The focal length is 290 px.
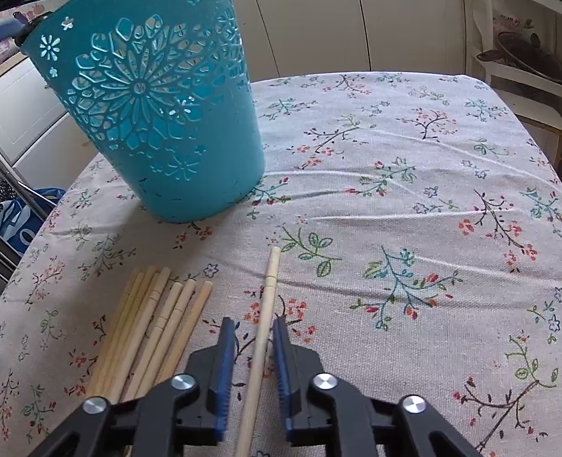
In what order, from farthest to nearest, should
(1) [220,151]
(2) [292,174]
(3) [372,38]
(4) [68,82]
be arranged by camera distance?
1. (3) [372,38]
2. (2) [292,174]
3. (1) [220,151]
4. (4) [68,82]

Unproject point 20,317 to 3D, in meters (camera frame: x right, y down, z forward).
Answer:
(-0.226, 0.071, 0.164)

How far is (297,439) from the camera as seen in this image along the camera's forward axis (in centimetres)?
6.1

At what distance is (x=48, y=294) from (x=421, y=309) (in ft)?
0.85

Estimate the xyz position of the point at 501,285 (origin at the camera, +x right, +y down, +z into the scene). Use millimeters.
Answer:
(114, 25, 114)

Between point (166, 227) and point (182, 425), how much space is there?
15.8 centimetres

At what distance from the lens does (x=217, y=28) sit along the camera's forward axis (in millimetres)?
121

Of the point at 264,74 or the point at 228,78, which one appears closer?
the point at 228,78

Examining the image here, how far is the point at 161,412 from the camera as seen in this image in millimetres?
58

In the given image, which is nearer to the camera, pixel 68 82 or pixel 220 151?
pixel 68 82

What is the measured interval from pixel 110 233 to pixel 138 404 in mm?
180

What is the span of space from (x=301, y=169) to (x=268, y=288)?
97 mm

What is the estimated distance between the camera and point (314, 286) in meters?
0.14

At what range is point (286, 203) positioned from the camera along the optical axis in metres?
0.18

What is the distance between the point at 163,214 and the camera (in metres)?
0.19

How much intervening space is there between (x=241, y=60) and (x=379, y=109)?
146 mm

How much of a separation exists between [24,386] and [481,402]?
10.80 inches

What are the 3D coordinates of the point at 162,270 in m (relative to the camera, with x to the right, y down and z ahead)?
(-0.073, 0.025, 0.166)

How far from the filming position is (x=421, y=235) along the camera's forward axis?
0.15m

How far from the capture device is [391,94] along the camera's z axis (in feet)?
0.84

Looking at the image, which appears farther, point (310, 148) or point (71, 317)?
point (310, 148)

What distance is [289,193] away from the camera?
0.626 ft

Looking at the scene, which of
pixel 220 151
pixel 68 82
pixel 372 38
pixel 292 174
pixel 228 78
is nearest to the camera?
pixel 68 82
